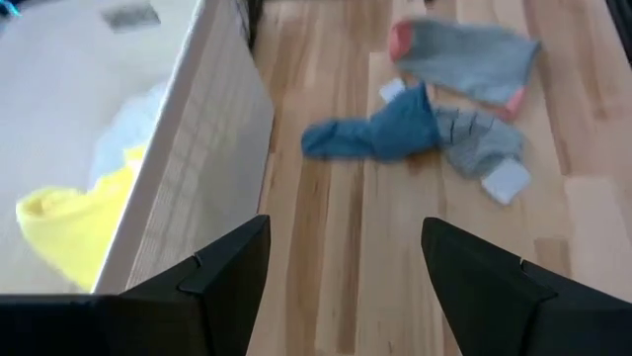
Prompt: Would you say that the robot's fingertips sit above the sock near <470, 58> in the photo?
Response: no

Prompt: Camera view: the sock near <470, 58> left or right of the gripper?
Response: right

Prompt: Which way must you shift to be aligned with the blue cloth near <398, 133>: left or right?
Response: right

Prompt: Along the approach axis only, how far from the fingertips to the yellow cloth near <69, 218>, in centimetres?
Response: about 16 cm

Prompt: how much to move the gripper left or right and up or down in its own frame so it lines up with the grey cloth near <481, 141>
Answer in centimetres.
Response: 18 cm to the right / 3 cm down

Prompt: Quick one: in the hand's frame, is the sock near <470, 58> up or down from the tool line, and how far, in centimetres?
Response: 6 cm up

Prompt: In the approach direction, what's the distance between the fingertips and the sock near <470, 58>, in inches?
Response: about 14 in

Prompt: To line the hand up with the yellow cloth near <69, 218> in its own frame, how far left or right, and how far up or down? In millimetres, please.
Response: 235 mm to the left / 74 mm down

